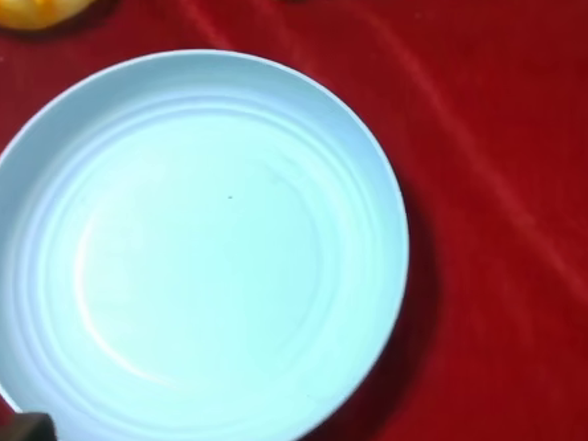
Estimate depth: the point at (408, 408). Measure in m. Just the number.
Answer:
0.400
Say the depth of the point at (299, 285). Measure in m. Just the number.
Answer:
0.426
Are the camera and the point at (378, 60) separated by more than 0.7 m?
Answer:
No.
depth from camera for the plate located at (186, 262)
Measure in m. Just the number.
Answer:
0.437
